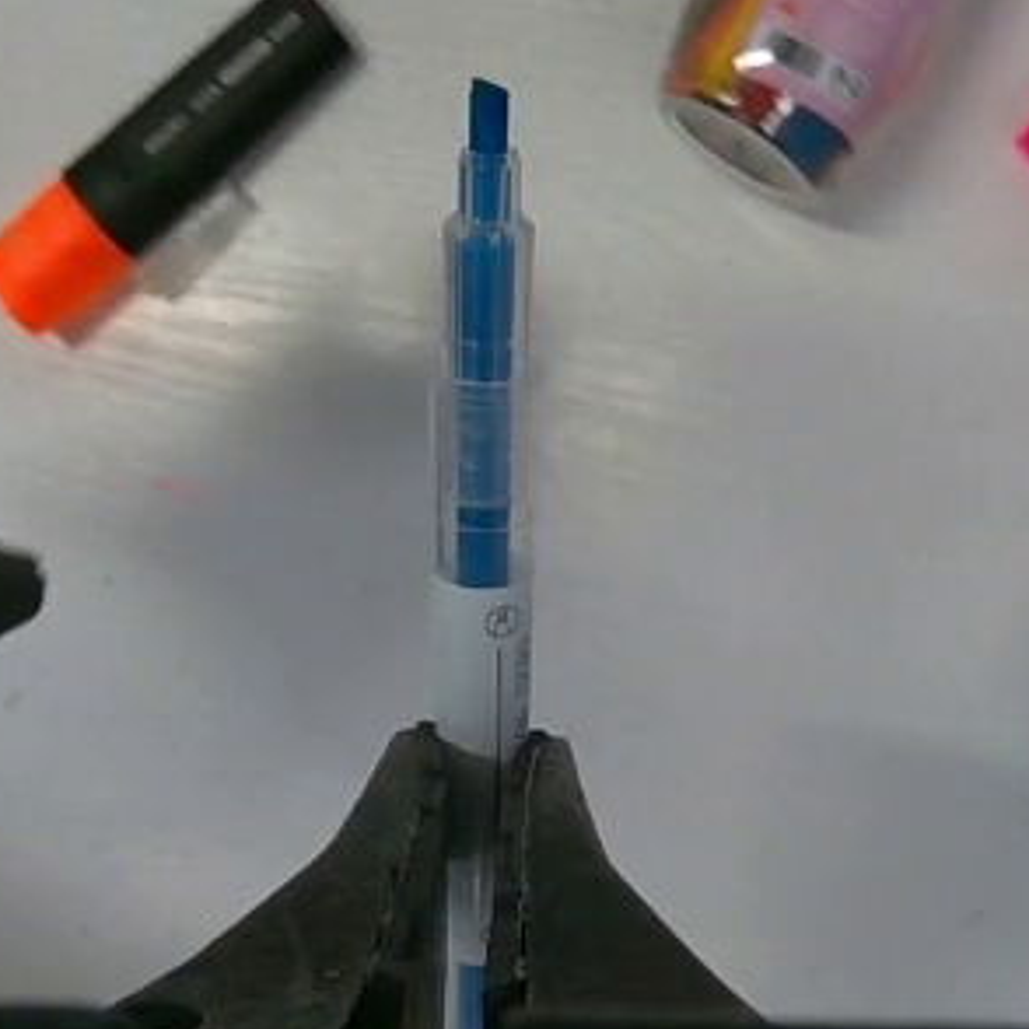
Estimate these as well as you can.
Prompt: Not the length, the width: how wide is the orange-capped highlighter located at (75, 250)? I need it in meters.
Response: It measures about 0.026 m.

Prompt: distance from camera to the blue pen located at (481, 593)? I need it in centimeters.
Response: The blue pen located at (481, 593) sits about 13.0 cm away.

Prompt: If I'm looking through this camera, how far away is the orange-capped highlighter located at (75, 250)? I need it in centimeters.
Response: Approximately 32.6 cm.

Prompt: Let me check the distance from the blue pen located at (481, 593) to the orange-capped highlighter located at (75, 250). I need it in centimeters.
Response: It comes to 23.6 cm.

